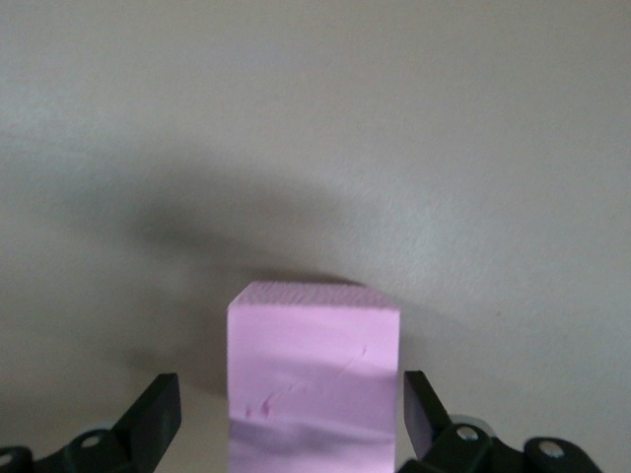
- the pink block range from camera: 133 millimetres.
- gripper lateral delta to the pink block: Right by 9 millimetres.
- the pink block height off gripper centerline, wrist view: Up by 25 millimetres.
